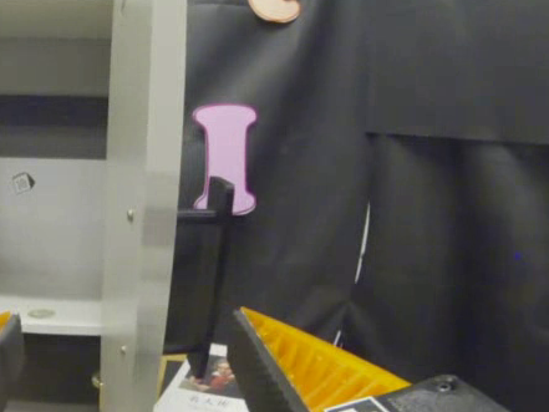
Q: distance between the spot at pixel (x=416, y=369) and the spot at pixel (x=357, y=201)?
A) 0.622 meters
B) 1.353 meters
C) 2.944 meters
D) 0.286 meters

A)

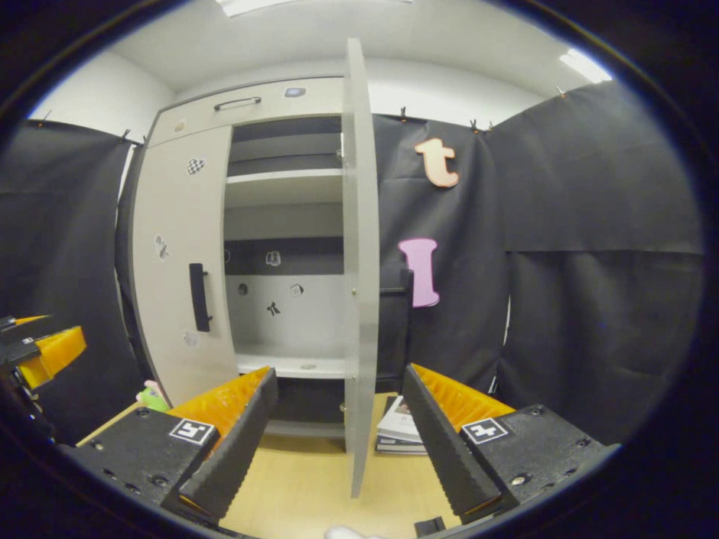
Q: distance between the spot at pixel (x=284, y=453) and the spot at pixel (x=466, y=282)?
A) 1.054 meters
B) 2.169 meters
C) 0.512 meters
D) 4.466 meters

A)

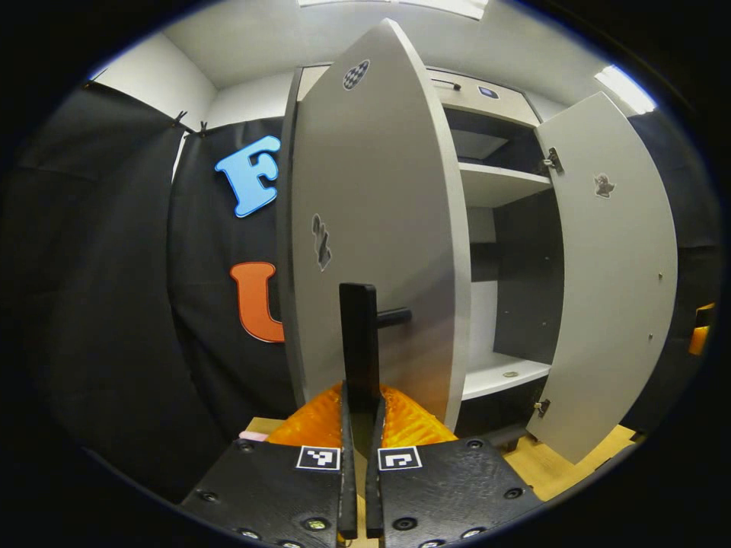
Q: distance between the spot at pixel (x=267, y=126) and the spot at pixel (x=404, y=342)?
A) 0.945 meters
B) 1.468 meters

A)

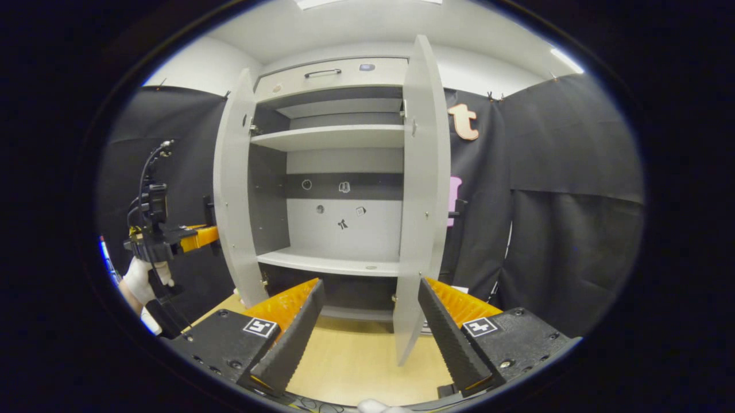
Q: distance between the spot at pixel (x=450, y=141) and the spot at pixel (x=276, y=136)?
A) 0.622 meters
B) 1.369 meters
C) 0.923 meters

C)

